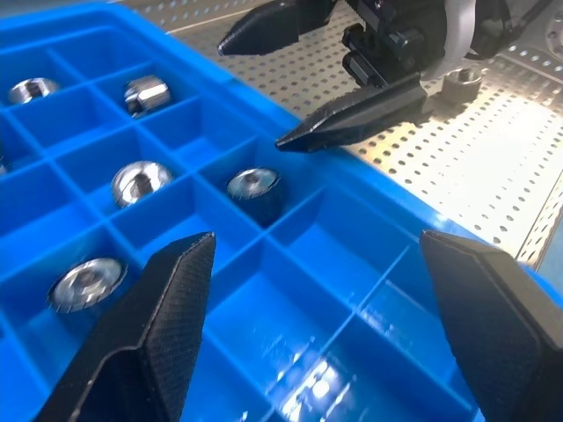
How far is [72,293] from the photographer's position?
0.150 meters

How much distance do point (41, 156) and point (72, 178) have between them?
1.9 centimetres

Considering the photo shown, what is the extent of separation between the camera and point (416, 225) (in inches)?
6.63

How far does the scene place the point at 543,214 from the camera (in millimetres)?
255

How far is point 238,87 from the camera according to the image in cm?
21.7

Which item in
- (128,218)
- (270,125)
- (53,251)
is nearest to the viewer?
(53,251)

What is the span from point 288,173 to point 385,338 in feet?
0.357

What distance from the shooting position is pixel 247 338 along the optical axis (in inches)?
6.63

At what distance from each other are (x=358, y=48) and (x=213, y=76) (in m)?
0.093

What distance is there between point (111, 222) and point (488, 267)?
15.8 cm

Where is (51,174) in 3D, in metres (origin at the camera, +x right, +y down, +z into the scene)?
(-0.125, -0.021, 0.186)

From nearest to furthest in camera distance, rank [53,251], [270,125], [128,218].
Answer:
[53,251]
[128,218]
[270,125]

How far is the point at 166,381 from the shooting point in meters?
0.066

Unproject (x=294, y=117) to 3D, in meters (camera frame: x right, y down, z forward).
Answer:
(0.008, -0.056, 0.202)

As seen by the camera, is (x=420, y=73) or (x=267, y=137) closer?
(x=420, y=73)

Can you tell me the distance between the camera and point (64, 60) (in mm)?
251

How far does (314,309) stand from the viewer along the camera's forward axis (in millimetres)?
171

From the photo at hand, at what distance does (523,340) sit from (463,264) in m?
0.022

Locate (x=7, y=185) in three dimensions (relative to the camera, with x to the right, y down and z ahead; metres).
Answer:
(-0.140, -0.014, 0.174)

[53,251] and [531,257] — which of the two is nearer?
[53,251]

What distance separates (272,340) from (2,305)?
11.7 cm

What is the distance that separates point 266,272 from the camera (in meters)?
0.186

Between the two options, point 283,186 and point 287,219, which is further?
point 283,186
